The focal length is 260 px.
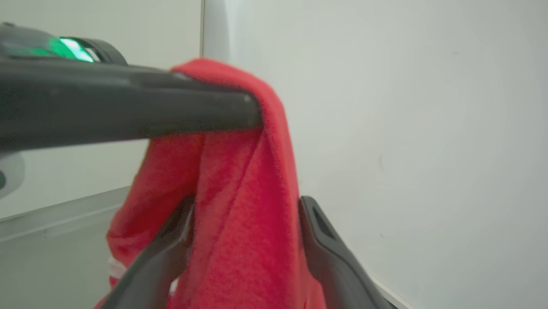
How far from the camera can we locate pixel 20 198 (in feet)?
2.558

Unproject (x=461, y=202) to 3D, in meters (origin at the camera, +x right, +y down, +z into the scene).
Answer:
(0.363, 0.094, 0.501)

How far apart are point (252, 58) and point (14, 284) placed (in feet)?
3.253

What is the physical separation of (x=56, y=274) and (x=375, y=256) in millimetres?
912

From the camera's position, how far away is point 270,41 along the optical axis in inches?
32.68

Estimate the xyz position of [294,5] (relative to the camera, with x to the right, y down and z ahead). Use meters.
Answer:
(0.053, -0.404, 0.742)

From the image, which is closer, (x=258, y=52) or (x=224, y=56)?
(x=258, y=52)

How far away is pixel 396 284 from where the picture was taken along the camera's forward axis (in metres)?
0.620

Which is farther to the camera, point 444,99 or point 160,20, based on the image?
point 160,20

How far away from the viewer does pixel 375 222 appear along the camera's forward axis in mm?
645

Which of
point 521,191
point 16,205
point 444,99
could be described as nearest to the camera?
point 521,191

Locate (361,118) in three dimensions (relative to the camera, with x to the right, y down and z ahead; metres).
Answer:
(0.208, -0.083, 0.639)

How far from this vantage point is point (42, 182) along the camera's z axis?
0.819 meters

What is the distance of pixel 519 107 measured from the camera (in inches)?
16.78

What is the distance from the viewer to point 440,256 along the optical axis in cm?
53.8

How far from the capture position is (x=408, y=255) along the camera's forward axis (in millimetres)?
592

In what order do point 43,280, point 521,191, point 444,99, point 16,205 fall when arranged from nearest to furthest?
point 521,191 < point 444,99 < point 43,280 < point 16,205

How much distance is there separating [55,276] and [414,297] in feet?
3.206

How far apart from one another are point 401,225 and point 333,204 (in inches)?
7.52

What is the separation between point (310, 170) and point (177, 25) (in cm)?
55.1

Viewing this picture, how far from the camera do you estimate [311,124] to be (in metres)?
0.758

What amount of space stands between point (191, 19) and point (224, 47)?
32.0 centimetres

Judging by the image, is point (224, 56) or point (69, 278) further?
point (224, 56)
